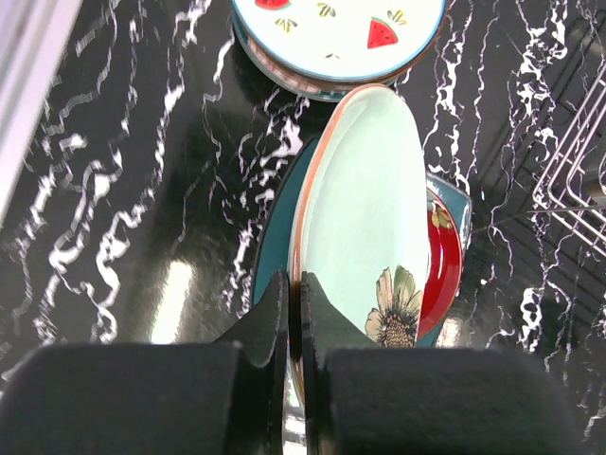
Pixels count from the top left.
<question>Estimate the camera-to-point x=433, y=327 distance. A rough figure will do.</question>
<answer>Approximately 0.33 m.</answer>
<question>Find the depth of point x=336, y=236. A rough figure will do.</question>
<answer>Approximately 0.18 m.</answer>
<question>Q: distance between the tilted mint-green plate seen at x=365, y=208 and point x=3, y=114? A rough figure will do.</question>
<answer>Approximately 0.36 m.</answer>
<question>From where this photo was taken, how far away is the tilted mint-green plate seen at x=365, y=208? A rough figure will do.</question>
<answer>Approximately 0.20 m.</answer>
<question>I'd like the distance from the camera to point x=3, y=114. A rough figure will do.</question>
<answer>Approximately 0.34 m.</answer>
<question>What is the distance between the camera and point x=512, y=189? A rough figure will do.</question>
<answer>Approximately 0.42 m.</answer>
